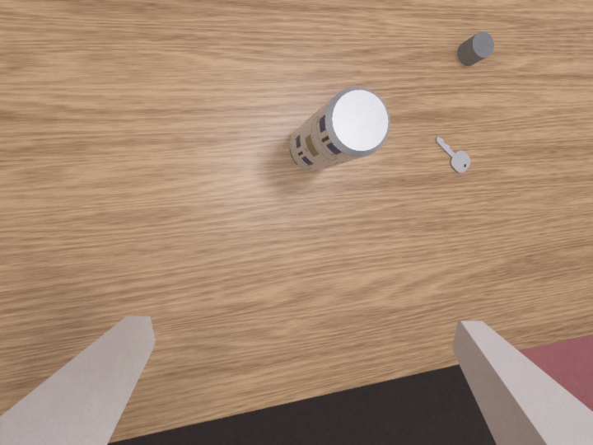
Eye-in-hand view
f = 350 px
**Tell me how far into the scene the key seen at column 455, row 157 sits, measured from the camera.**
Roughly 17.1 inches

**i need the depth for the cylinder seen at column 475, row 49**
Roughly 16.1 inches

**How much distance separates the camera from the can seen at column 342, row 130?**
Roughly 10.3 inches

